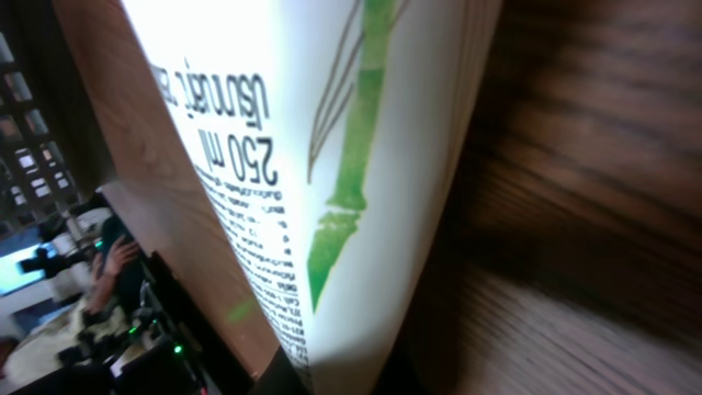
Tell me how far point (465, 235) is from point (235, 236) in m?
0.058

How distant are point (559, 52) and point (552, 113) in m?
0.011

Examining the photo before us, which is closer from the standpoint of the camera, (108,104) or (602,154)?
(602,154)

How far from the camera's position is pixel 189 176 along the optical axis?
23.8 cm

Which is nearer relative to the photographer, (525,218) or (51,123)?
(525,218)

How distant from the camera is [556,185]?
0.233ft

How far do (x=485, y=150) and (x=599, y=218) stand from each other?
25 mm

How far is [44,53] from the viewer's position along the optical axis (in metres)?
0.352

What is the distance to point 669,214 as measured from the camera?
0.060 m

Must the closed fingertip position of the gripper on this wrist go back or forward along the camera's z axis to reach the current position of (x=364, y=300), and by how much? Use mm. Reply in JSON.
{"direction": "back", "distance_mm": 33}

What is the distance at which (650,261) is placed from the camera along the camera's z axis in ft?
0.211

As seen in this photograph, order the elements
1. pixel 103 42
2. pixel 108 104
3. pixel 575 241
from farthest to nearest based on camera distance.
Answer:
pixel 108 104 > pixel 103 42 > pixel 575 241

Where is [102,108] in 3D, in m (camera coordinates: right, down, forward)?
(-0.251, -0.090, 0.360)

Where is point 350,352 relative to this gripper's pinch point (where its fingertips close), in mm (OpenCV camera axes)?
(1, -5, -28)

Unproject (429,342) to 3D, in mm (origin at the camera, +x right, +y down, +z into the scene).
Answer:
(28, 50, 120)

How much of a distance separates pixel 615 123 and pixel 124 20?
9.98 inches

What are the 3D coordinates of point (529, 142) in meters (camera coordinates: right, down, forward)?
(0.037, -0.011, 0.071)

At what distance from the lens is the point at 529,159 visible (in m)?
0.073

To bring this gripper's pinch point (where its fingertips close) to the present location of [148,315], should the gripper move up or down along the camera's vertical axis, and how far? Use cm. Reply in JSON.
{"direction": "down", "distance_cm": 10.2}

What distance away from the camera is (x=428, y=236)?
6.4 centimetres

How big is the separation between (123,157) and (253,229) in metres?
0.393

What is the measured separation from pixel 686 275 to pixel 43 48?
1.608ft

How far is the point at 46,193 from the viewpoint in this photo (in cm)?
39.7

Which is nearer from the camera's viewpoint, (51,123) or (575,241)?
(575,241)

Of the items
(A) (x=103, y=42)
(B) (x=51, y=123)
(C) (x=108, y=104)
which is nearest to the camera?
(A) (x=103, y=42)

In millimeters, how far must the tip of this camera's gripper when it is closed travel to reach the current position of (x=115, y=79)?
291

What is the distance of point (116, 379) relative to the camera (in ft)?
1.039
